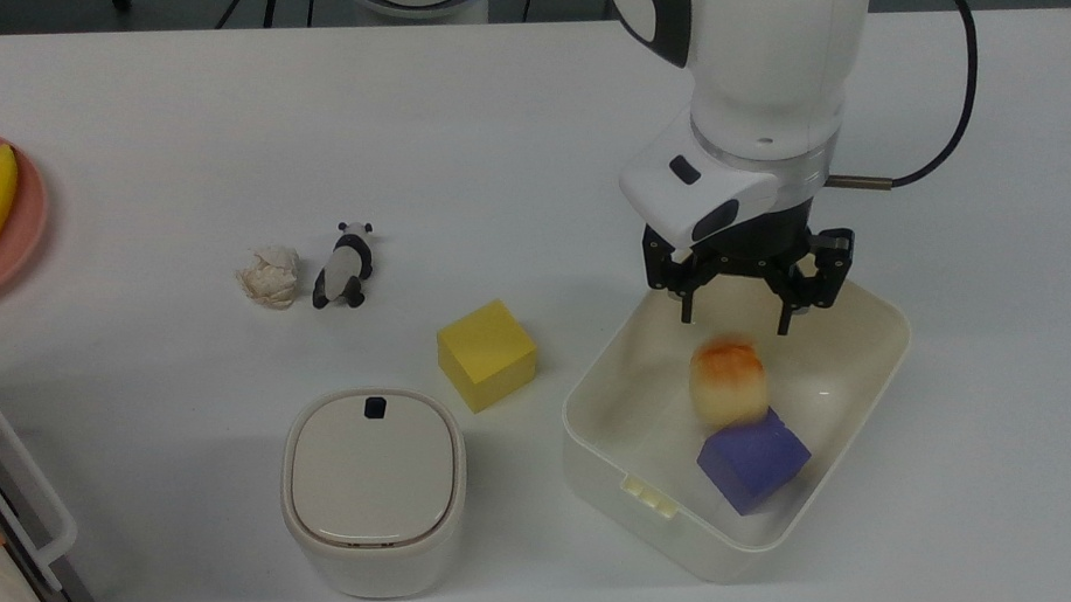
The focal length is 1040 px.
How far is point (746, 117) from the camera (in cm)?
57.4
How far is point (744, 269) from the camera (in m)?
0.736
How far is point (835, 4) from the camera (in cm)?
50.7
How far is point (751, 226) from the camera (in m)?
0.655
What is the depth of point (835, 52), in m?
0.532
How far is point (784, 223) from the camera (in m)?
0.657
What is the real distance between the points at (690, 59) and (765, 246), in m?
0.138
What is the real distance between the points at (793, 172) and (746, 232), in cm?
6.4
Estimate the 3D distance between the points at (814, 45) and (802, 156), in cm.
8.1
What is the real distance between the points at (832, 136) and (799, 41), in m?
0.091
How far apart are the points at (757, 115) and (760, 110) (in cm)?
0.6
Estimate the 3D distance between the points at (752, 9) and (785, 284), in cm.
25.5
